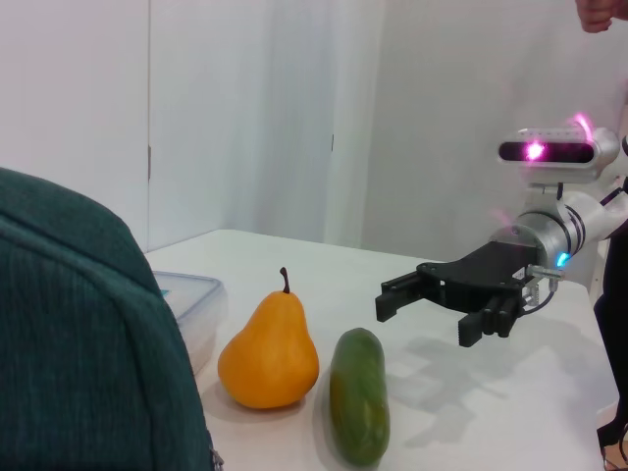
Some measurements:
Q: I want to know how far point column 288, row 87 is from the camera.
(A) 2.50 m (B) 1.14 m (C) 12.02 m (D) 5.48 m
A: B
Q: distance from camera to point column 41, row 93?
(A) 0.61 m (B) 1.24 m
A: A
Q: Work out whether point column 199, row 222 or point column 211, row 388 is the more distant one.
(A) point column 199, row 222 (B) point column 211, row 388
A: A
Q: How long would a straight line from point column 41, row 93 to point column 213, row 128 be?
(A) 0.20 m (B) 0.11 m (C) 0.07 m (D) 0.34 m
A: D
